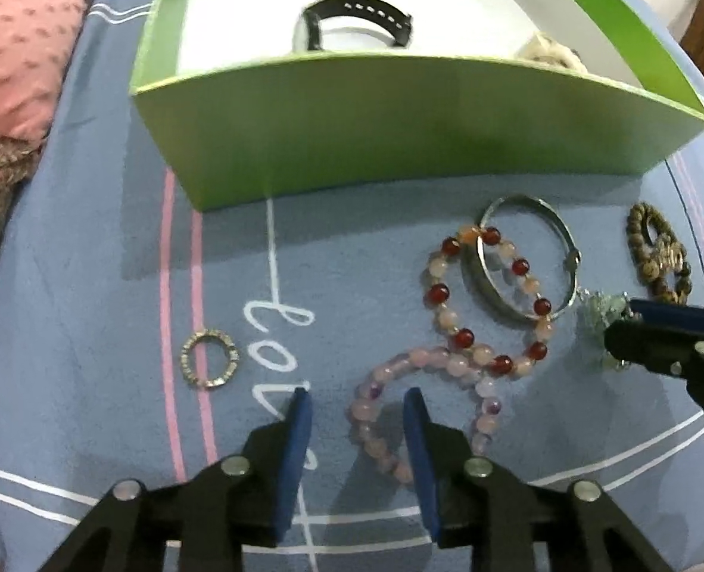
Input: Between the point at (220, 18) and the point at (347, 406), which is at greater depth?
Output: The point at (220, 18)
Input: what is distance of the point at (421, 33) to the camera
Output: Around 18.9 cm
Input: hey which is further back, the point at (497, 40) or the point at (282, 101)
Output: The point at (497, 40)
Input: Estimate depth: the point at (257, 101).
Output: Around 9.2 cm
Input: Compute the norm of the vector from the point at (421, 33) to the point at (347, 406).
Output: Around 21.8 cm
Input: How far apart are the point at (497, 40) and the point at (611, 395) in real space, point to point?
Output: Around 23.3 cm
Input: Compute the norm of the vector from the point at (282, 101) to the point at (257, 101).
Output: Around 0.7 cm
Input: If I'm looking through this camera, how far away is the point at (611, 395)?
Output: Around 14.2 cm
